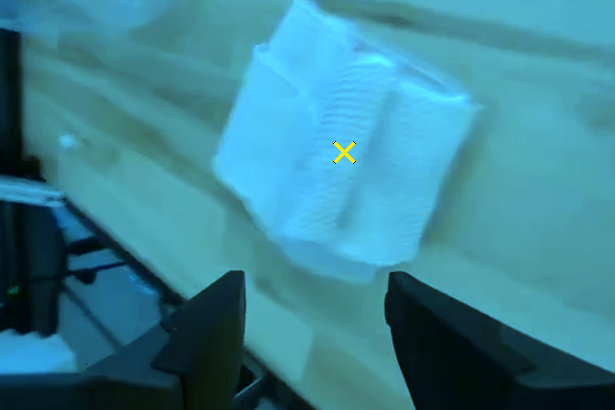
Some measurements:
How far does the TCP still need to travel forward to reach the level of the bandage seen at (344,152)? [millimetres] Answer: ~67 mm
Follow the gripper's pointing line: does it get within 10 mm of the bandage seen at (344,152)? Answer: no
